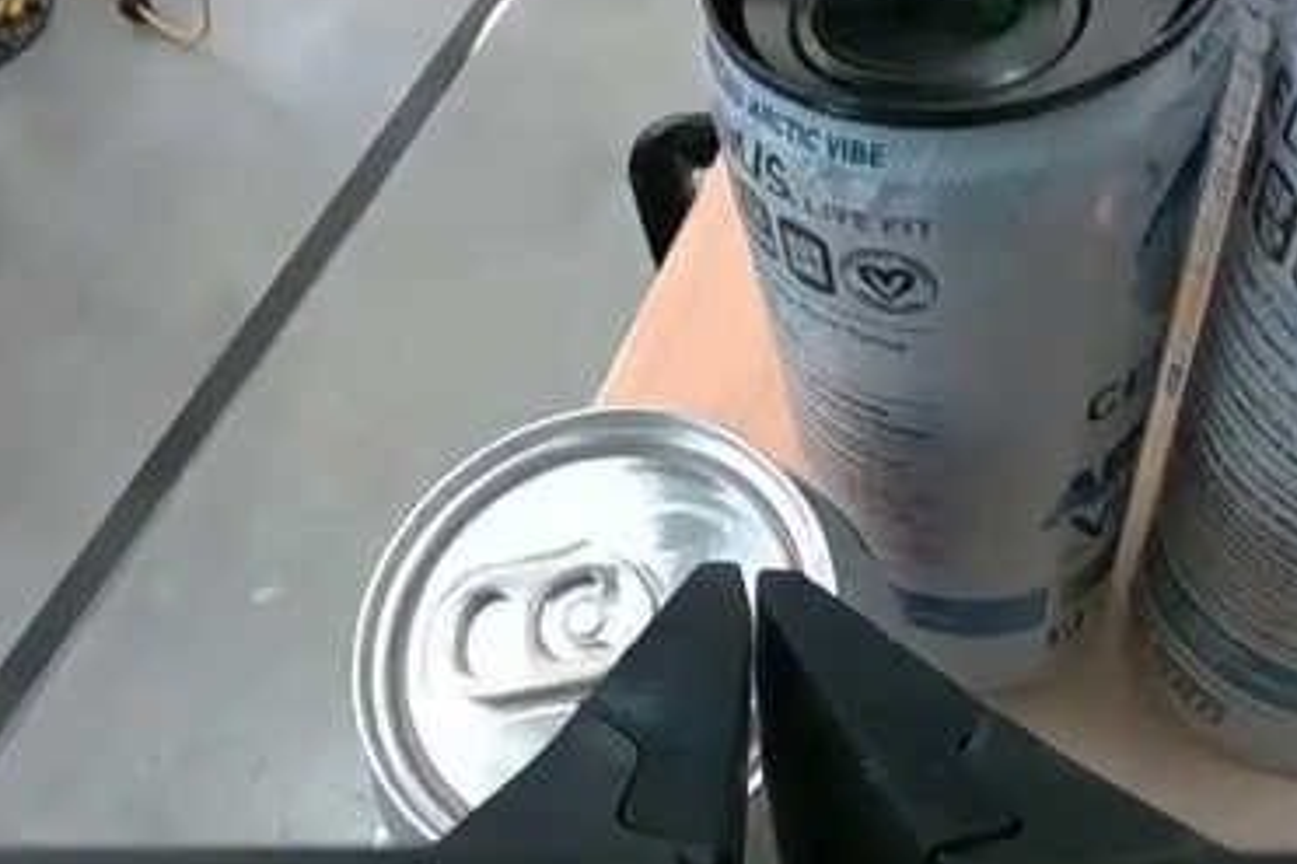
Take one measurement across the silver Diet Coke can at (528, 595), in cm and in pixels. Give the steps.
Actual size ≈ 5.2 cm
Edge pixels: (353, 712), (749, 449)
Size in pixels = √((749 - 353)² + (712 - 449)²) = 475 px
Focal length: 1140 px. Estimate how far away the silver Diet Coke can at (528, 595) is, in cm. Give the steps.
Depth = focal length × actual size / size in pixels = 1140 × 5.2 / 475 = 12.5 cm
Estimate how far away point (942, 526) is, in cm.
16.5
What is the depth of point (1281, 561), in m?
0.149
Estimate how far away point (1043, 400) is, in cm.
13.9
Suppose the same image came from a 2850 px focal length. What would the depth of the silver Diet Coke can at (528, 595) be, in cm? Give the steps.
Depth = focal length × actual size / size in pixels = 2850 × 5.2 / 475 = 31.2 cm
